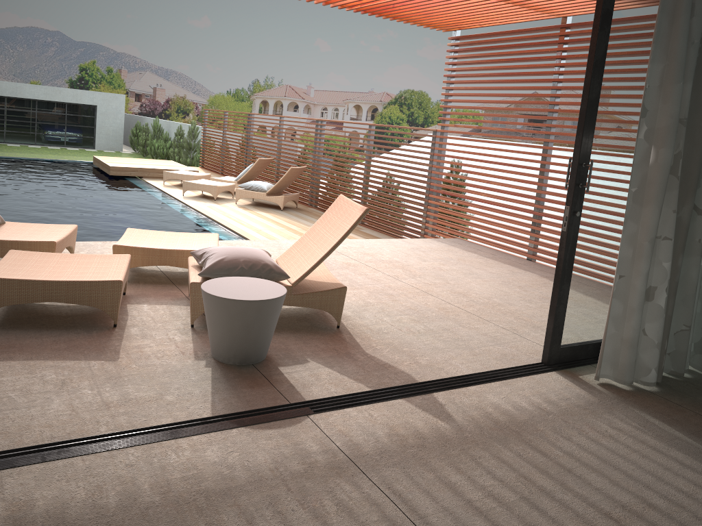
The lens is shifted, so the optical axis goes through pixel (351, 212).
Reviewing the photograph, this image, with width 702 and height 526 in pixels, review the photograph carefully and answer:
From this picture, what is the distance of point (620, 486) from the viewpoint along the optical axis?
2.45 m

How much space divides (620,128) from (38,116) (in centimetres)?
2939

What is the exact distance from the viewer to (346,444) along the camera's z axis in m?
2.55

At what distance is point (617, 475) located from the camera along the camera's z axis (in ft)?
8.29

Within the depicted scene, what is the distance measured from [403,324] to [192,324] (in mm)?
1460

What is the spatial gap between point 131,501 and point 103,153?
2772cm

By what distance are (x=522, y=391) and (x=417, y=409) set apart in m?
0.70

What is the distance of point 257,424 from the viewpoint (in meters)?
2.64

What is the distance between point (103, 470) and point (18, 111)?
29597 millimetres

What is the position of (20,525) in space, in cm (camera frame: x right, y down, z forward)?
(-102, 97, 187)

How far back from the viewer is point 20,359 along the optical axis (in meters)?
3.09

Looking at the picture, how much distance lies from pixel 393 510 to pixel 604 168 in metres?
2.47

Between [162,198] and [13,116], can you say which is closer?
[162,198]

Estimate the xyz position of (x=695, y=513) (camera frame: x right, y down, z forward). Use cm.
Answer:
(132, 115, 231)

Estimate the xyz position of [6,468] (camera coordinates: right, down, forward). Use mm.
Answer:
(-1222, 908, 2148)

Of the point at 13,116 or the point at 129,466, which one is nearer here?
the point at 129,466

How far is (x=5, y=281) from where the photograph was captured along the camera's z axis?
345 centimetres

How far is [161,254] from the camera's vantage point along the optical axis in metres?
4.60

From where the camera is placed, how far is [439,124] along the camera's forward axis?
862 cm

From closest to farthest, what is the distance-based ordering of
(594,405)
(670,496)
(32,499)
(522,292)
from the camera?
(32,499)
(670,496)
(594,405)
(522,292)

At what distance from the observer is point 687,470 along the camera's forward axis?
2625 millimetres

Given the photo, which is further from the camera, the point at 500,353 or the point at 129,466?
the point at 500,353

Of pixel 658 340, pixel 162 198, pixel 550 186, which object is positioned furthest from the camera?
pixel 162 198
